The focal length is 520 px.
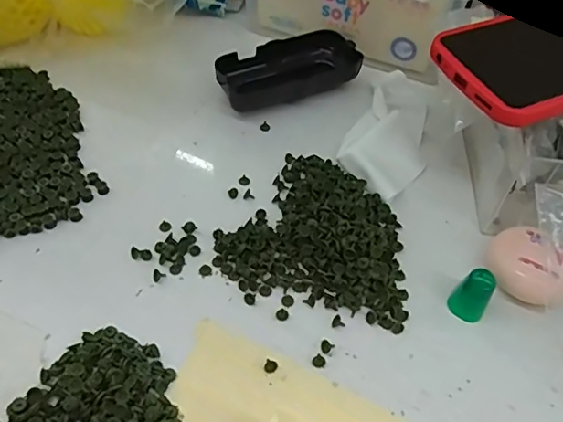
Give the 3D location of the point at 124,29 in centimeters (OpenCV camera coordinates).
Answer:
(-12.4, -14.4, 41.1)

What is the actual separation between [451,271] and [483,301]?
36 millimetres

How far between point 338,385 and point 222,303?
0.077 metres

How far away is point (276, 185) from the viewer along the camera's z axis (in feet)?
1.136

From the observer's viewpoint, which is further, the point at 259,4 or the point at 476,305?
the point at 259,4

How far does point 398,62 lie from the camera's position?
0.426m

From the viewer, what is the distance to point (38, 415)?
0.796ft

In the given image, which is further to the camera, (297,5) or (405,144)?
(297,5)

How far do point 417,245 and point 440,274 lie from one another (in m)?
0.023

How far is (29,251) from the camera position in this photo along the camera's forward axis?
306 millimetres

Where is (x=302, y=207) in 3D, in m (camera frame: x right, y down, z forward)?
(0.013, -0.002, 0.323)

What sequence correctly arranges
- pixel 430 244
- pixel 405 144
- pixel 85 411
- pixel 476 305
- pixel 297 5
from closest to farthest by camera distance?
pixel 85 411
pixel 476 305
pixel 430 244
pixel 405 144
pixel 297 5

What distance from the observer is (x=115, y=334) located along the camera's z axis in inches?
10.82

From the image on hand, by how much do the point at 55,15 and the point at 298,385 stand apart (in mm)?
330

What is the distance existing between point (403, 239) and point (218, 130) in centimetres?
15.5

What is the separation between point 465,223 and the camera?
33.8cm

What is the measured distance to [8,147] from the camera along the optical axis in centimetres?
35.0

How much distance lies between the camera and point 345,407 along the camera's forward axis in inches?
10.22

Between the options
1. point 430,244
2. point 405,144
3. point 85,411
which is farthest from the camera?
point 405,144

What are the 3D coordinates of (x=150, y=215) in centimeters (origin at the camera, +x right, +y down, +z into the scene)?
(-8.3, 0.3, 32.7)

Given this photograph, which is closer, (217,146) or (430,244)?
(430,244)

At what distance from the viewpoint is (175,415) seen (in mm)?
251
